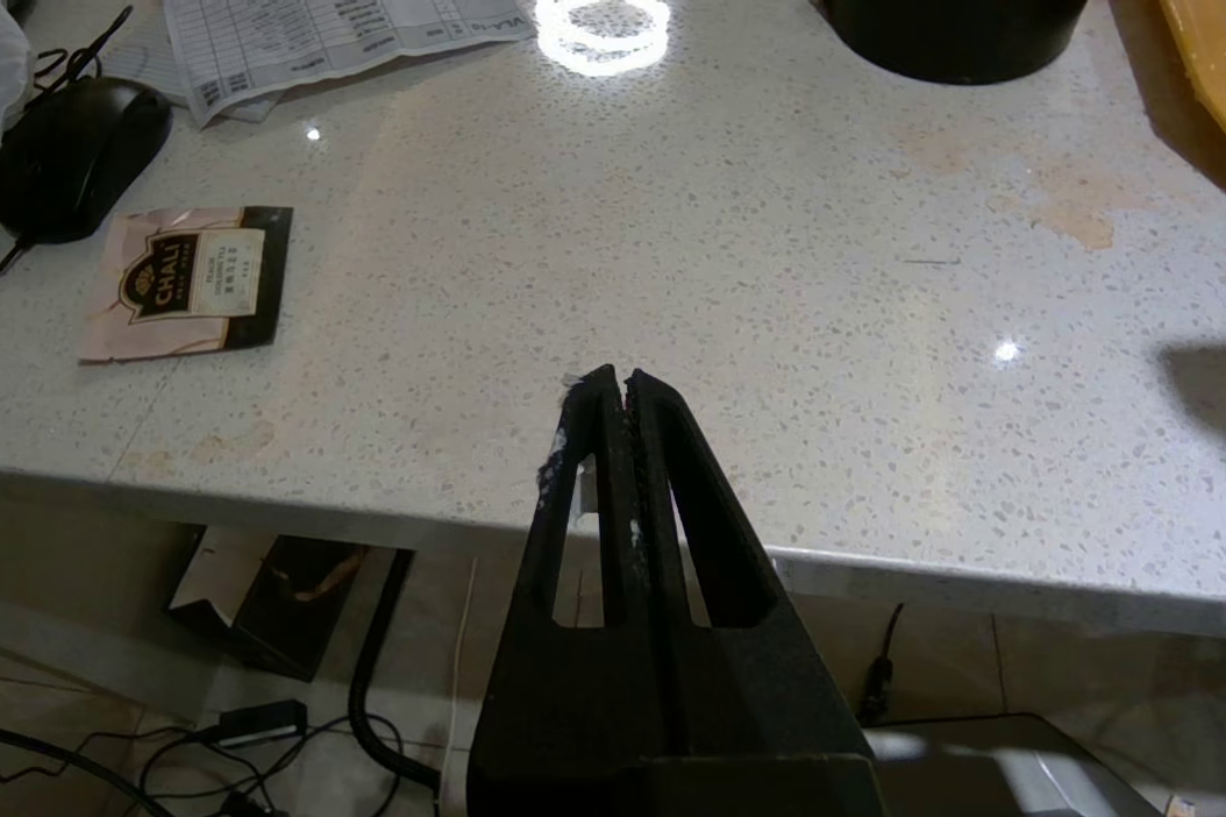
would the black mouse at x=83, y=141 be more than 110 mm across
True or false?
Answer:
False.
